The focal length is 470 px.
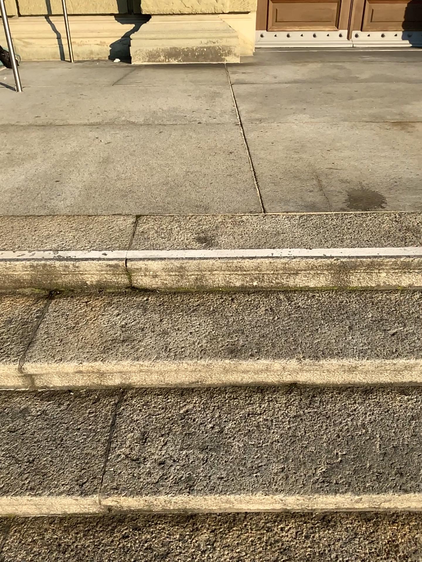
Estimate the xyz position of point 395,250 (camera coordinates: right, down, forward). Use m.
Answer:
(0.59, -0.08, 1.48)

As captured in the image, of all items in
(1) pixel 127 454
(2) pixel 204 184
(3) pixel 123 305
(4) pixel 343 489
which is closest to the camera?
(4) pixel 343 489

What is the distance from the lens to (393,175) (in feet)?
6.77

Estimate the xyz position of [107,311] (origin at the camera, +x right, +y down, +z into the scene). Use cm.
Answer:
(-32, 12, 146)

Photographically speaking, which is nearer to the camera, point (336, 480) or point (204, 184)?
point (336, 480)

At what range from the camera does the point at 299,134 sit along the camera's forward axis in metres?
2.68

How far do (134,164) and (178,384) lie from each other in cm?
124

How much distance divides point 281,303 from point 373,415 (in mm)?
426

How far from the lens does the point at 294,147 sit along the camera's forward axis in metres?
2.45

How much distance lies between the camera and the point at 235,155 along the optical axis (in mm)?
2330

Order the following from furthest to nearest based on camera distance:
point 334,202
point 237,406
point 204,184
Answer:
point 204,184 → point 334,202 → point 237,406

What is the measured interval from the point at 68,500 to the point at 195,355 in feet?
1.56

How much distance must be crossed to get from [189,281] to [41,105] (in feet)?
8.52

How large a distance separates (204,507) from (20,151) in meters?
2.04

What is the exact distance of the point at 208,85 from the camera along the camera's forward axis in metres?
4.13

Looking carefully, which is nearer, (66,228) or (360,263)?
(360,263)

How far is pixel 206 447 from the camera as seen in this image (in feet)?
3.88

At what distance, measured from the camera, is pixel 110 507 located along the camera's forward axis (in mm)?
1180

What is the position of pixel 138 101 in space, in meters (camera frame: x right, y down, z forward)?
(-0.55, -1.33, 3.57)

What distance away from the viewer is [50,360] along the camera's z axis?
1302mm

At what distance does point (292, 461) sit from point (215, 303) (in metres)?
0.54

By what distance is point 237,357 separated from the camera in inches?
51.7

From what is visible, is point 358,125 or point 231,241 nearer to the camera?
point 231,241
